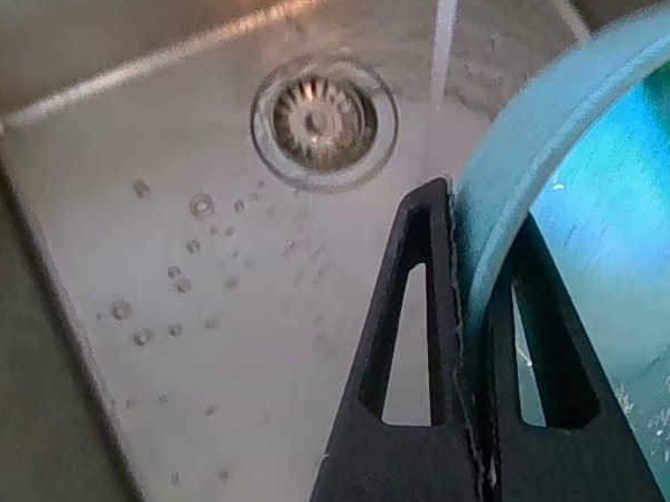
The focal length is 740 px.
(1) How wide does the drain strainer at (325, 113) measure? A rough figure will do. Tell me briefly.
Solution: 120 mm or so.
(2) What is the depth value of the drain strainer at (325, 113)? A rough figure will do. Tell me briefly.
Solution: Roughly 608 mm.
